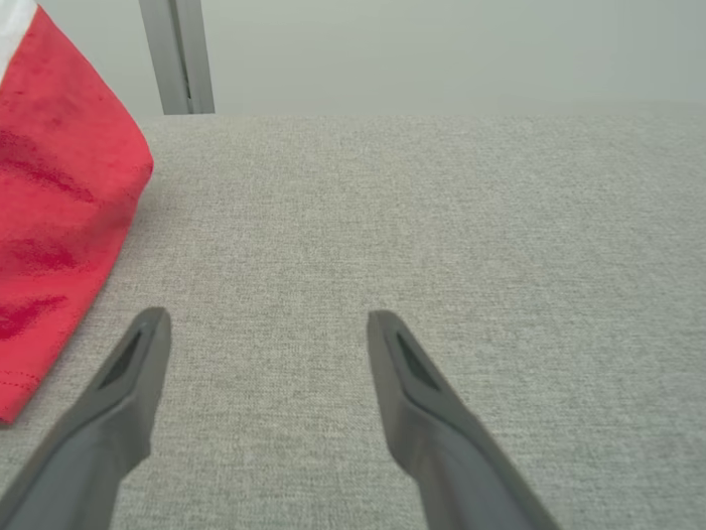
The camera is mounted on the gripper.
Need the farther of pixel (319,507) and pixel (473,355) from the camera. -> Measured from the camera, the farther of pixel (319,507) and pixel (473,355) is pixel (473,355).
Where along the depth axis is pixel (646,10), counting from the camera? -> Pixel (646,10) lies at roughly 0.674 meters from the camera.
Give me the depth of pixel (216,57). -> Pixel (216,57) sits 0.650 meters from the camera.
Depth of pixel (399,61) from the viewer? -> Pixel (399,61) sits 0.679 meters from the camera.
